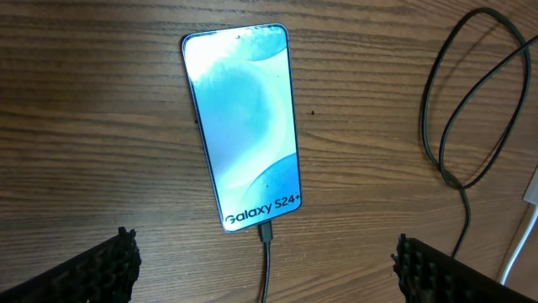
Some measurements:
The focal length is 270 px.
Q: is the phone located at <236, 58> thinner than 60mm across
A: nope
